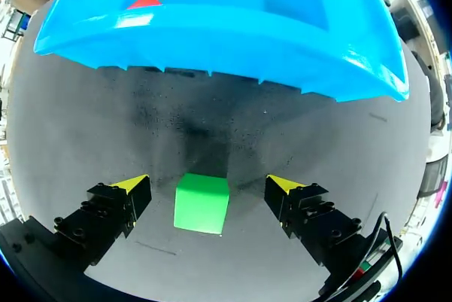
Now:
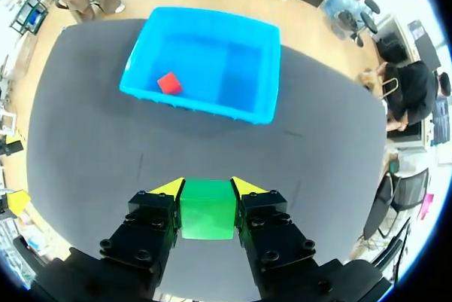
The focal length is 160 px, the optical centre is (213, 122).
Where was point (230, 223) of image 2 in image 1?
moved
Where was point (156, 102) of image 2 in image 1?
[121, 65]
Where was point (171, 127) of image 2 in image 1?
[155, 120]
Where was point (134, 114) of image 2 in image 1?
[87, 100]
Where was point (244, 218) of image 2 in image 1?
on the gripper
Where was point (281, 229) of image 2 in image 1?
on the gripper
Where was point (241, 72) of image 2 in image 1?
[296, 2]
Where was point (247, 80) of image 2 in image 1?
[310, 16]
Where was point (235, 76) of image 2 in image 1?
[286, 6]
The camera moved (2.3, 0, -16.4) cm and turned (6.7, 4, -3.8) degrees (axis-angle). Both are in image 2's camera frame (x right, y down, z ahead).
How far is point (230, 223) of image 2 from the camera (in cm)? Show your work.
Same point in image 1: it moved, so can't triangulate
Estimated depth ≈ 8.6 cm
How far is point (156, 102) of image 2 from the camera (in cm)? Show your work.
Same point in image 1: (121, 65)
Lens distortion: too large to triangulate
Estimated depth ≈ 26.8 cm
